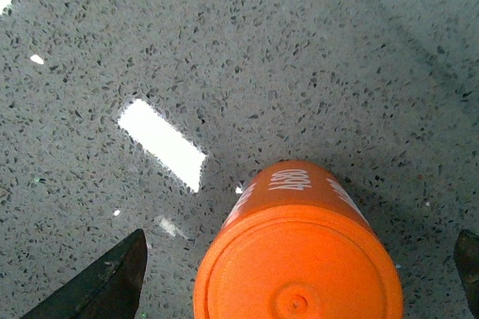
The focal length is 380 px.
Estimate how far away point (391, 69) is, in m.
0.15
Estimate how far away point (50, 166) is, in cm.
16.2
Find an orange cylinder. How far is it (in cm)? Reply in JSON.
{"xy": [298, 292], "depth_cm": 7.8}
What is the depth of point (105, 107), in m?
0.16
